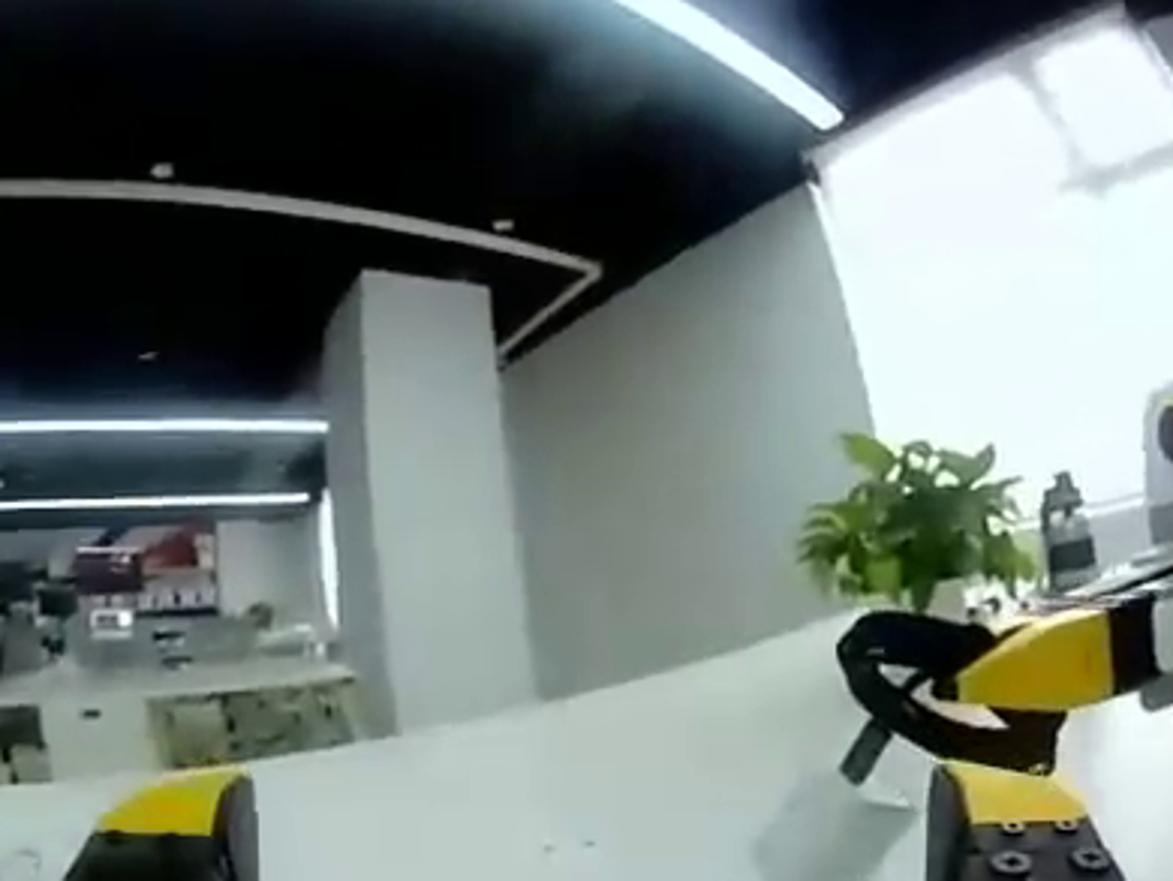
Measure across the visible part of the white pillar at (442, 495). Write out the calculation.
True size ≈ 87.6 cm
Edges: (331, 508), (510, 488)
Apparent size = sqrt((510 - 331)^2 + (508 - 488)^2) = 180 px
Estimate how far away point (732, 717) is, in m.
0.823
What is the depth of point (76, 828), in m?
0.441
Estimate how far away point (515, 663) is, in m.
2.921
